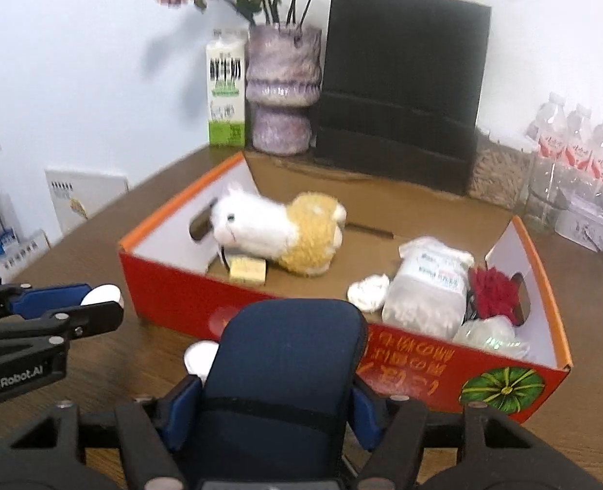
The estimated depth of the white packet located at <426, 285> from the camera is 28.0 centimetres.
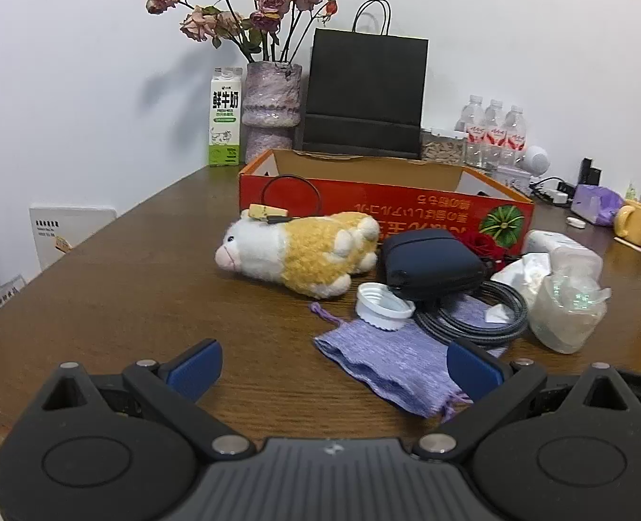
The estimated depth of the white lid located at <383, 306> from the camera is 23.1 centimetres.
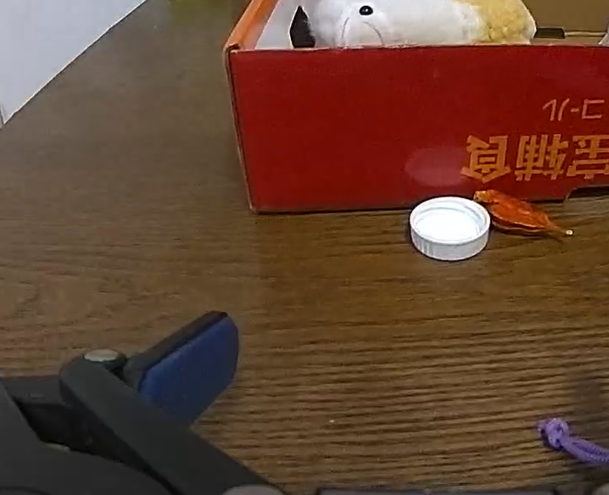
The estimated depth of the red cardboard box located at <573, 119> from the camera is 22.2 centimetres.
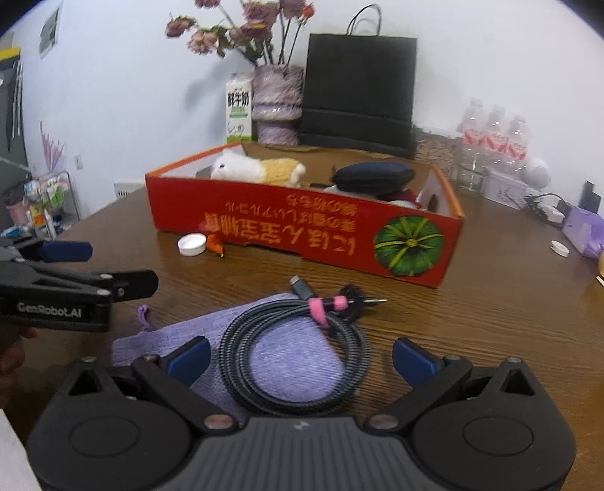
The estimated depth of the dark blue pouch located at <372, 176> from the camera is 25.0 centimetres.
